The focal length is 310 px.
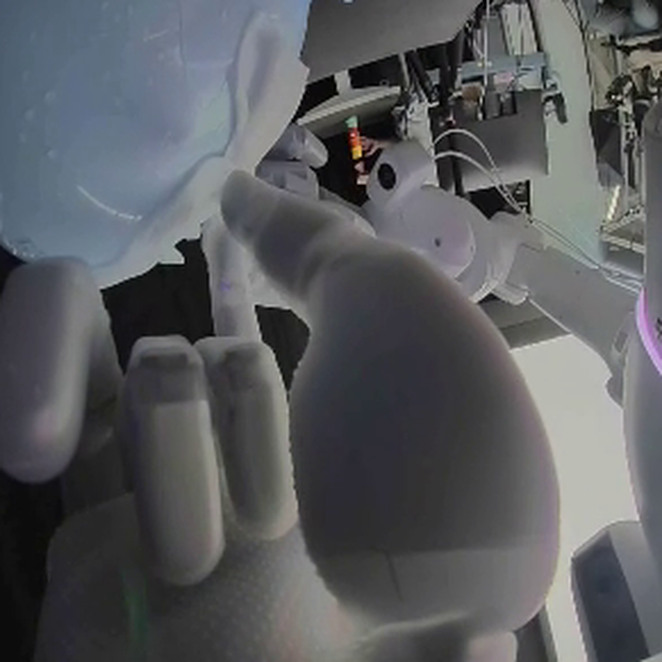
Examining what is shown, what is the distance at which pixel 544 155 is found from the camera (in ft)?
3.720

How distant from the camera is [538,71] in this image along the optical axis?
98.1 cm

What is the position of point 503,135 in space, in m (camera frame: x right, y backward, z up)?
(0.799, -1.161, 0.689)

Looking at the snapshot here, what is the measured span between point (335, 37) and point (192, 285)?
748mm

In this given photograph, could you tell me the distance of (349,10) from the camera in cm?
32.1

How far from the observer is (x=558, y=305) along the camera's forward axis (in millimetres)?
417

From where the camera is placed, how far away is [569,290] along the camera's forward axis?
1.305 ft

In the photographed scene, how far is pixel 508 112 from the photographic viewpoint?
1.129 m

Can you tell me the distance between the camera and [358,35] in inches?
15.96

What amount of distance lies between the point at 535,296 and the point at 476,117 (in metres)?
1.091

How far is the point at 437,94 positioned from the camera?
69.2 centimetres

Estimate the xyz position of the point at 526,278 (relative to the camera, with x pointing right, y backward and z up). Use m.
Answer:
(0.325, -0.450, 0.065)

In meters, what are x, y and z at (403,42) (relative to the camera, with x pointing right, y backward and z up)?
(0.150, -0.475, 0.436)

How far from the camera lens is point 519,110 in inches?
43.69
